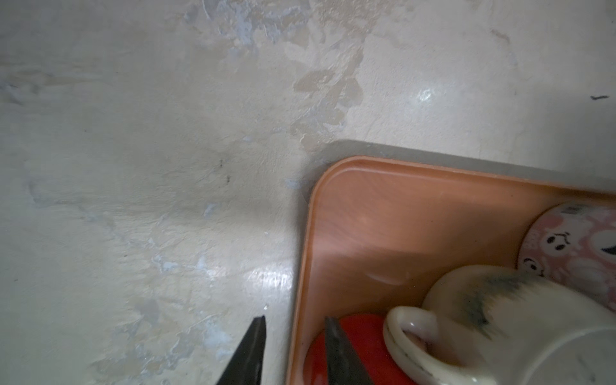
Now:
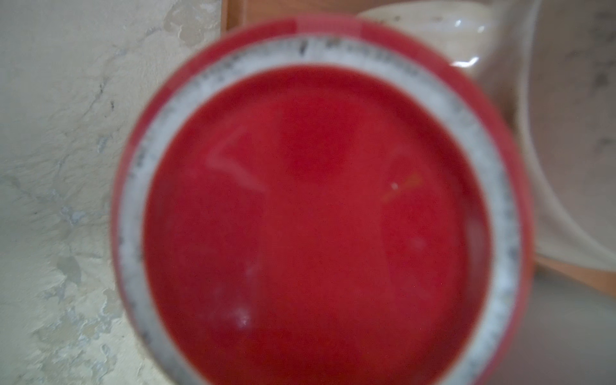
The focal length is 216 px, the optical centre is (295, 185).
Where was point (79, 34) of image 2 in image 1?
[212, 111]
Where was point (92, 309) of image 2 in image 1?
[162, 348]
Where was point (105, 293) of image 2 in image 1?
[179, 335]
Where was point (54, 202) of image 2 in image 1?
[147, 249]
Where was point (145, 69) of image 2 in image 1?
[266, 158]
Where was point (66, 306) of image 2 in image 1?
[135, 342]
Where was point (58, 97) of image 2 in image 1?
[177, 158]
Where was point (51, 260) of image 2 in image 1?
[130, 300]
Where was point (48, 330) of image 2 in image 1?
[109, 362]
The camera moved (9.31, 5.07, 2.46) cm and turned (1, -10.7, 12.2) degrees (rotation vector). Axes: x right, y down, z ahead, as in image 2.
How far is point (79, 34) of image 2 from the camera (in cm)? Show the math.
Match in image 1: (212, 111)
Lens distortion: small, but non-square pixels can throw off triangulation
Depth by eye ~ 12.8 cm
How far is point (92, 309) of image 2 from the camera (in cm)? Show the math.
Match in image 1: (162, 348)
Lens distortion: small, but non-square pixels can throw off triangulation
Depth by eye ~ 14.2 cm
